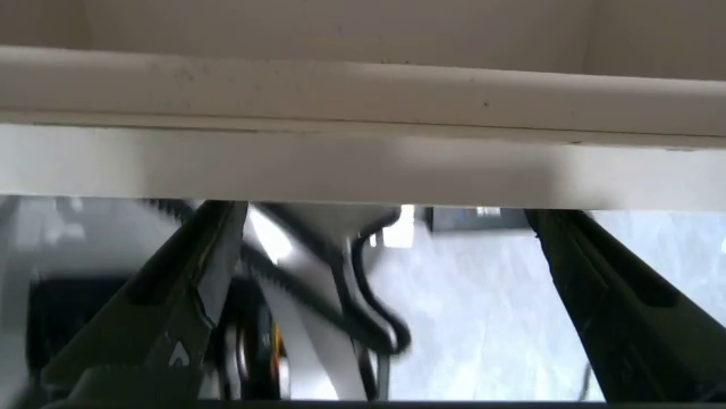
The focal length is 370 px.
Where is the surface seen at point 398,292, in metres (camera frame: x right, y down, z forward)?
(0.088, 0.188, 0.795)

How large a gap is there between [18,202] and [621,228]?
3.187ft

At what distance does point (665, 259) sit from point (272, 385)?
2.688 ft

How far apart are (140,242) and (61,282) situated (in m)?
0.119

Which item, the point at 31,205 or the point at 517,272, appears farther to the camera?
the point at 517,272

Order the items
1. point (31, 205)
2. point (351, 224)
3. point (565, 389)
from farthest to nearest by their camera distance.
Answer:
1. point (565, 389)
2. point (351, 224)
3. point (31, 205)

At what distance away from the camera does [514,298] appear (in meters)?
0.810

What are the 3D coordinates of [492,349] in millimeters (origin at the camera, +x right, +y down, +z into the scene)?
(318, 340, 868)

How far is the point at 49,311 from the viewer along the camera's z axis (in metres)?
0.459

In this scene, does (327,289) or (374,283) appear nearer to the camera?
(327,289)

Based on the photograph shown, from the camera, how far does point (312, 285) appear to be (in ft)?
1.510

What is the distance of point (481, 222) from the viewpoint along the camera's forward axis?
2.209 ft

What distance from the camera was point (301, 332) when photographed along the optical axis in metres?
0.476

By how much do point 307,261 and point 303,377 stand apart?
0.170 meters

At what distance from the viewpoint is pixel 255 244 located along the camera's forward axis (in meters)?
0.429

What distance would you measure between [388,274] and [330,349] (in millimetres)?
303

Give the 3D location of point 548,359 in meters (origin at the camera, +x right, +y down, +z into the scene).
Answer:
(0.463, 0.374, 0.891)

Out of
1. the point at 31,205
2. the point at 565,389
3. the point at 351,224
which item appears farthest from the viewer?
the point at 565,389

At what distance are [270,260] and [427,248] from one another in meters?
0.399

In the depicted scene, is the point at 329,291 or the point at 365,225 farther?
the point at 365,225

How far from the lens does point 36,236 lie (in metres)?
0.424

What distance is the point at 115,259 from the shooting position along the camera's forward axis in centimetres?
44.0

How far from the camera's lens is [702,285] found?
803mm
